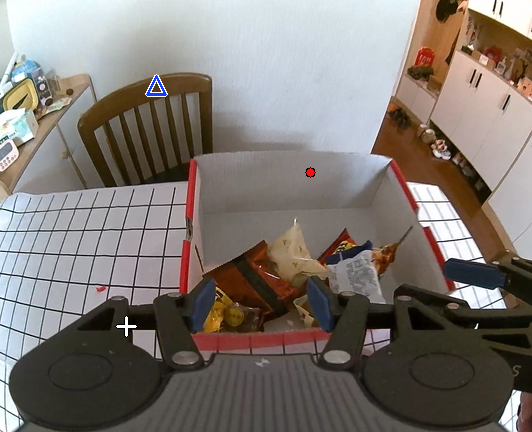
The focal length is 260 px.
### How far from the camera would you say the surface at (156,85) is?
67.7 cm.

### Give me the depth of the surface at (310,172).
34.9 cm.

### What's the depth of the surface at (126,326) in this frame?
6.9 cm.

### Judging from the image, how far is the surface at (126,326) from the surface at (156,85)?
80.7 cm.

